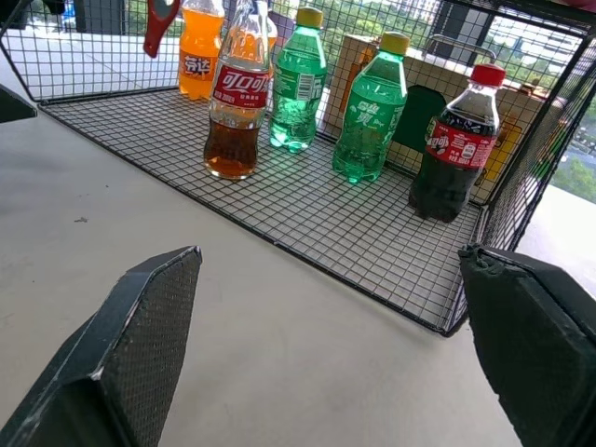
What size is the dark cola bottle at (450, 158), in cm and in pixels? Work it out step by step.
Real span ≈ 15.8 cm
Endpoints: (424, 217), (493, 64)
Span in the image = √((493 - 424)² + (217 - 64)²) = 168 px
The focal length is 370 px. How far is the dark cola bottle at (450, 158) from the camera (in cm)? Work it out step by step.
Distance from the camera = focal length × real span / span in the image = 370 × 15.8 / 168 = 34.8 cm
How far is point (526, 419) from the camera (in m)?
0.07
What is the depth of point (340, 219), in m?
0.35
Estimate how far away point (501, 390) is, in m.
0.08
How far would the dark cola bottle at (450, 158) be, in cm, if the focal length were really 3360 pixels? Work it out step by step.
Distance from the camera = focal length × real span / span in the image = 3360 × 15.8 / 168 = 316.0 cm
